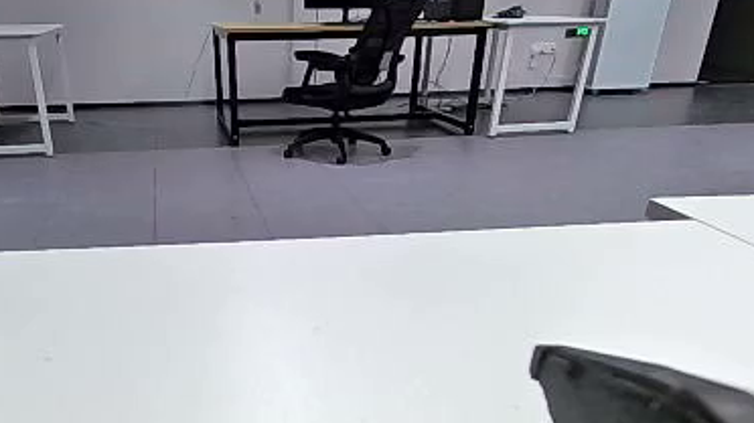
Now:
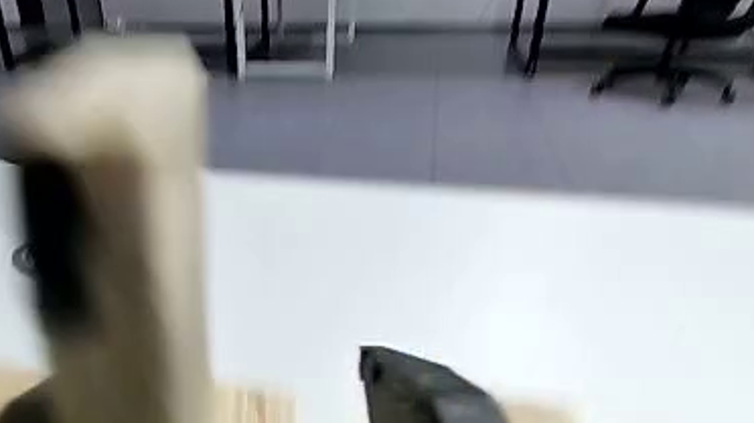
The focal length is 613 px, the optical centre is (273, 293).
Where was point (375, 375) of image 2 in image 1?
on the gripper
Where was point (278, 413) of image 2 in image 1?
out of view
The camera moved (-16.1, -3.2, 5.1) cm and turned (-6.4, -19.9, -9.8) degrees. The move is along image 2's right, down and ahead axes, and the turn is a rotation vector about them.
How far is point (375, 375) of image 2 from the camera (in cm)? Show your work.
Match in image 1: it moves with the camera, so can't triangulate
Depth by eye: about 9.1 cm
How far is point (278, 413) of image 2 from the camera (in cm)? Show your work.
Match in image 1: out of view, so can't triangulate
Depth by eye: about 21.8 cm
